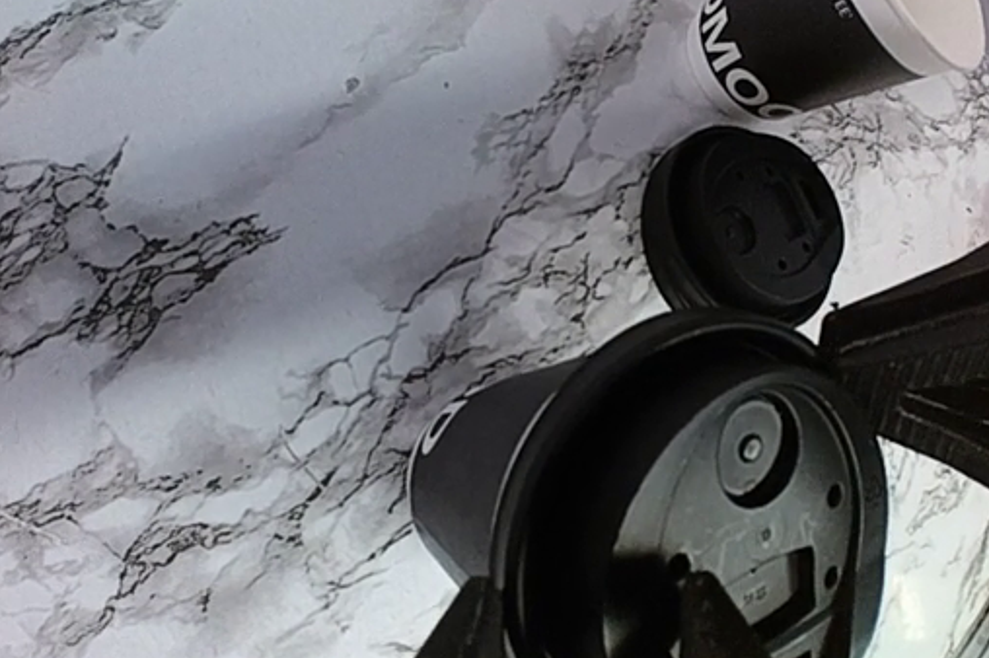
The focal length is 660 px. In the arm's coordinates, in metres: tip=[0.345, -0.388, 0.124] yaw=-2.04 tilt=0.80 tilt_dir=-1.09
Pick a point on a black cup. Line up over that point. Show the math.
Black cup: pixel (670, 452)
Spot straight below the gripper: (590, 601)
Gap right in the image ≈ 0.007 m
Gap up in the image ≈ 0.025 m
Image right, in the arm's axes = (cos(yaw), sin(yaw)) = (cos(-2.04), sin(-2.04)) = (-0.452, -0.892)
Image up, in the arm's axes = (-sin(yaw), cos(yaw)) = (0.892, -0.452)
Move = gap right * image right + gap up * image up = 0.007 * (-0.452, -0.892) + 0.025 * (0.892, -0.452) = (0.019, -0.018) m
Goal = tip + move = (0.345, -0.388) + (0.019, -0.018) = (0.364, -0.406) m
Length of the move = sqrt(0.019^2 + (-0.018)^2) = 0.026 m
Lined up before the move (within 0.02 m)? 0.026 >= 0.02, so no
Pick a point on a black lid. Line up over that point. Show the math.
Black lid: pixel (742, 228)
Spot straight below the gripper: (590, 601)
Gap right in the image ≈ 0.122 m
Gap up in the image ≈ 0.092 m
Image right, in the arm's axes = (cos(yaw), sin(yaw)) = (cos(-2.04), sin(-2.04)) = (-0.452, -0.892)
Image up, in the arm's axes = (-sin(yaw), cos(yaw)) = (0.892, -0.452)
Move = gap right * image right + gap up * image up = 0.122 * (-0.452, -0.892) + 0.092 * (0.892, -0.452) = (0.027, -0.150) m
Goal = tip + move = (0.345, -0.388) + (0.027, -0.150) = (0.372, -0.538) m
Length of the move = sqrt(0.027^2 + (-0.150)^2) = 0.152 m
Lined up before the move (within 0.02 m)? 0.152 >= 0.02, so no
